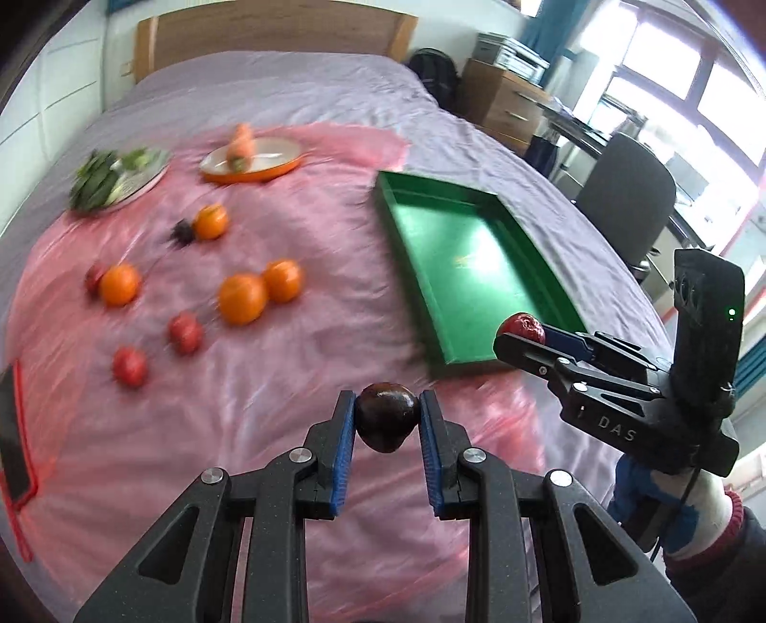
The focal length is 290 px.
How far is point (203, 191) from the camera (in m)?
0.321
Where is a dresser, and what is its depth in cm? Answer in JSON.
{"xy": [507, 103], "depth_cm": 128.6}
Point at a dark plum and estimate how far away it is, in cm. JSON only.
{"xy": [385, 416], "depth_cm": 10.2}
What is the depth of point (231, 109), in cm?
53.1
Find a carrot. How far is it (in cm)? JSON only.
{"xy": [240, 147], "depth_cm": 34.2}
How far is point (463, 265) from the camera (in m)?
0.349
